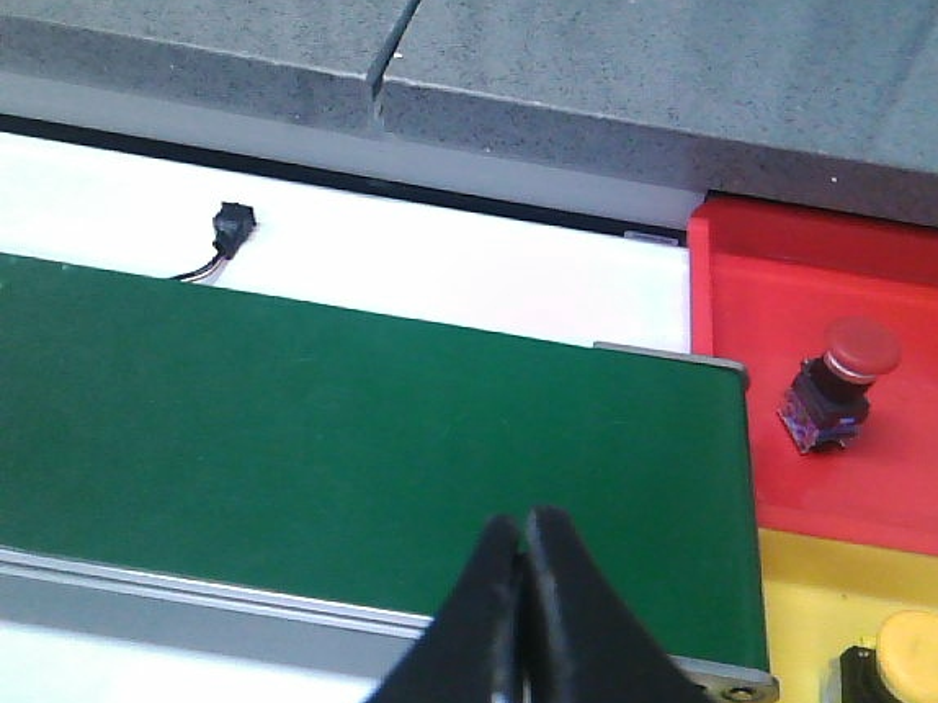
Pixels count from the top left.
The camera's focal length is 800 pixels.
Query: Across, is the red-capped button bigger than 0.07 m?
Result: nope
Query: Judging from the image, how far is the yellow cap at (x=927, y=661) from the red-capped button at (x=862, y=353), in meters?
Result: ~0.149 m
